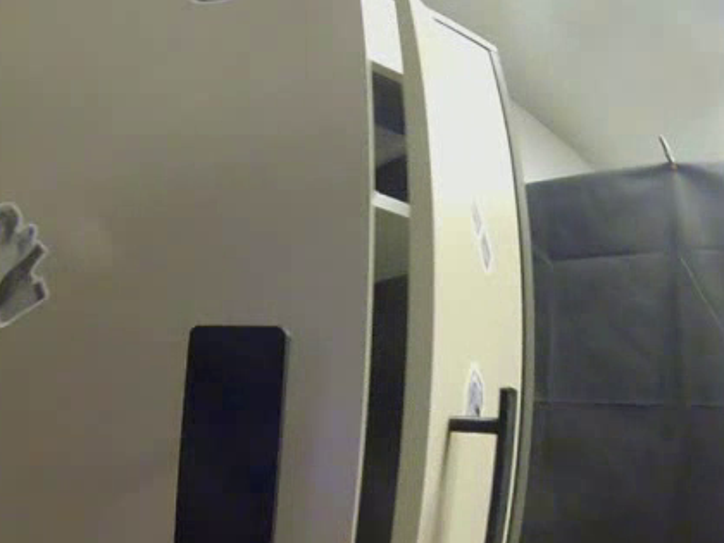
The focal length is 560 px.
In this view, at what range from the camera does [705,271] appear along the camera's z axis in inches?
43.96

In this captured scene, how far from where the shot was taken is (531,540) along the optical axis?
104.6 centimetres

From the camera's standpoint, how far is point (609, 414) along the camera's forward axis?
1096 millimetres

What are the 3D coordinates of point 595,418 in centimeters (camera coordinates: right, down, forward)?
(53.0, 32.9, 111.1)

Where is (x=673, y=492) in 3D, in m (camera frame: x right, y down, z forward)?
(0.681, 0.455, 0.944)

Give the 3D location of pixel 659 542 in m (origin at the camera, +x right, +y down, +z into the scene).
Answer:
(0.658, 0.565, 0.903)

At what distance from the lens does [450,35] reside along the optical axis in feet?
1.98

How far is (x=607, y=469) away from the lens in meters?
1.04

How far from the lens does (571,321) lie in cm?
124.6

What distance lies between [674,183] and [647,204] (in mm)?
109

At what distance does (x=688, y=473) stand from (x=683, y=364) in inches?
10.20

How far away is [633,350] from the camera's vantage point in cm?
113.3

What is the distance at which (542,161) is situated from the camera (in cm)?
255.6

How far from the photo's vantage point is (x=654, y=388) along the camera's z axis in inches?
42.12
